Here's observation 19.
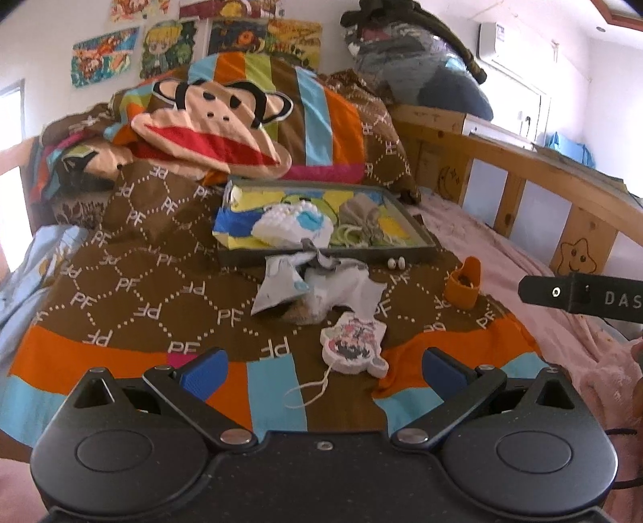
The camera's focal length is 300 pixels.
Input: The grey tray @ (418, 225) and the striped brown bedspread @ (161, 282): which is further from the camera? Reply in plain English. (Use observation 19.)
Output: Probably the grey tray.
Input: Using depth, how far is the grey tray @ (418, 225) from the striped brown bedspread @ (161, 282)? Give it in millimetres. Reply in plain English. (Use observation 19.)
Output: 436 mm or so.
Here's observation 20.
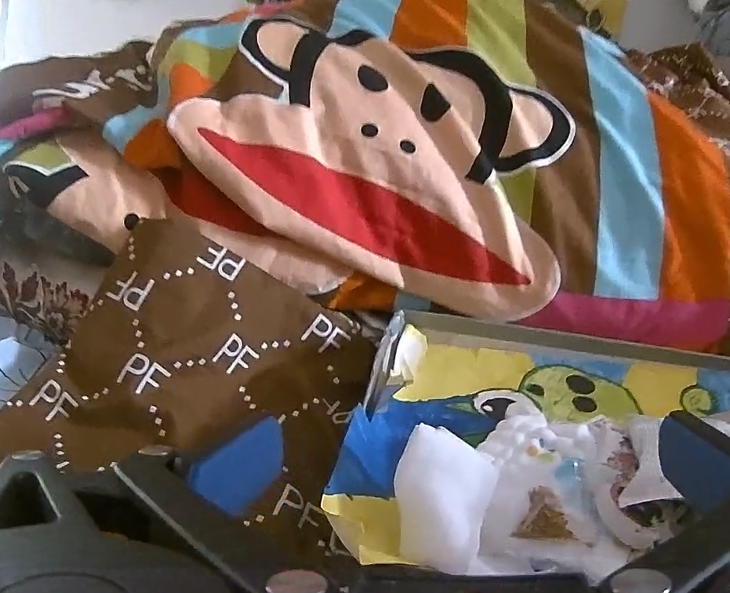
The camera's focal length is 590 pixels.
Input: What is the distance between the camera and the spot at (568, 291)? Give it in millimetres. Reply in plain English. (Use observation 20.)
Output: Approximately 479 mm.
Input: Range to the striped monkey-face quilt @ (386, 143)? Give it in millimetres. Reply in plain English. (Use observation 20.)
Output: Depth: 486 mm.
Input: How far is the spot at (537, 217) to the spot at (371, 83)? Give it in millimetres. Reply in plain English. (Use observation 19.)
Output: Approximately 870 mm.
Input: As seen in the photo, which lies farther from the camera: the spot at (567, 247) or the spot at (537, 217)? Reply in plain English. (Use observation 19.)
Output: My answer is the spot at (537, 217).
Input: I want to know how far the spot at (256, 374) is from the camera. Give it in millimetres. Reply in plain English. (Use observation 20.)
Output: 442 mm.
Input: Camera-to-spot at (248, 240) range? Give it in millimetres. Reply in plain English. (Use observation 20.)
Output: Around 471 mm.
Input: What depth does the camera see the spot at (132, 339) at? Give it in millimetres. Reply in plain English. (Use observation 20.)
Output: Its depth is about 407 mm.
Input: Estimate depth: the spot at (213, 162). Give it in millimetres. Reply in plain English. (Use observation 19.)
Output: 535 mm or so.
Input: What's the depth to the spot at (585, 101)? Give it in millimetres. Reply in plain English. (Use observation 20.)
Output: Roughly 552 mm.
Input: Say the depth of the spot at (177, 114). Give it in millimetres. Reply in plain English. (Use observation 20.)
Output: Somewhere near 450 mm.
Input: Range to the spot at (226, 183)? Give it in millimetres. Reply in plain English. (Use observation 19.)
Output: Approximately 582 mm.
